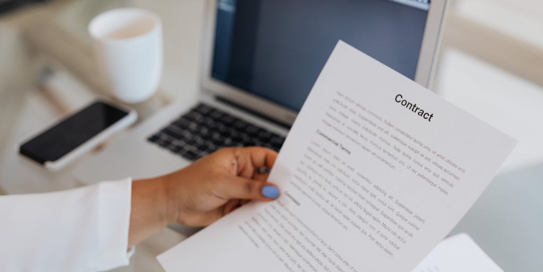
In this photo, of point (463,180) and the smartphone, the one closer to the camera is point (463,180).
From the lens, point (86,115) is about 0.932 m away.
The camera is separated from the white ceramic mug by 0.906 m.
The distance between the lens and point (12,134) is 0.924 m.
